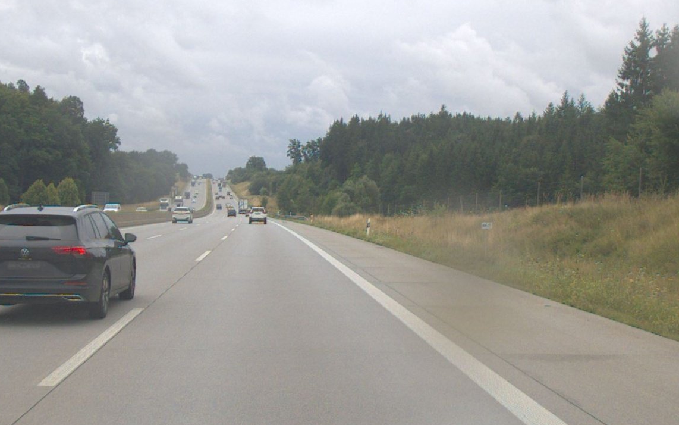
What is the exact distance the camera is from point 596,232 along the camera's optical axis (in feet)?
103

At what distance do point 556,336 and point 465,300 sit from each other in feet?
15.0

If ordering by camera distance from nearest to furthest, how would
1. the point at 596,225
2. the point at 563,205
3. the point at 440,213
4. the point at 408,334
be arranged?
the point at 408,334
the point at 596,225
the point at 563,205
the point at 440,213

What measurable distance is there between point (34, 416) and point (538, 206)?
36714mm

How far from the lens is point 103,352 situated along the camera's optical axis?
9.93m

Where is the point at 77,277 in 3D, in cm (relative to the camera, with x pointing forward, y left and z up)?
(1050, 290, -68)

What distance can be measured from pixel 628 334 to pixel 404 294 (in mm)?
5529

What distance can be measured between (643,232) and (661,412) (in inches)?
864

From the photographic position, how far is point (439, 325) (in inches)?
499

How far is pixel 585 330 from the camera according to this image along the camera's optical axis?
1250cm

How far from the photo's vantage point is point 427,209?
2306 inches

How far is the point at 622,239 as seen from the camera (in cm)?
2832

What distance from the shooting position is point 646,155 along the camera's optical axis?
53700 mm

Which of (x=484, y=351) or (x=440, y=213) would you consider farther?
(x=440, y=213)

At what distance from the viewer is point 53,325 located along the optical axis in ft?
34.5

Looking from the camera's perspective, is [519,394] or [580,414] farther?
[519,394]

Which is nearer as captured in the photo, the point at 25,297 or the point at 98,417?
the point at 98,417

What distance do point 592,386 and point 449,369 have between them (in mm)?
1395

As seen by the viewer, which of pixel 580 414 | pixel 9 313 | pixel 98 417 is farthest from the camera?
pixel 9 313

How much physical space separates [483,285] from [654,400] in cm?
1147

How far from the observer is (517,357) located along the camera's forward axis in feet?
33.0

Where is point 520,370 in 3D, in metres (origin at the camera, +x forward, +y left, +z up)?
(9.33, -1.73, -1.44)

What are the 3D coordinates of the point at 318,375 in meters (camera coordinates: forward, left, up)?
(8.80, 0.19, -1.42)
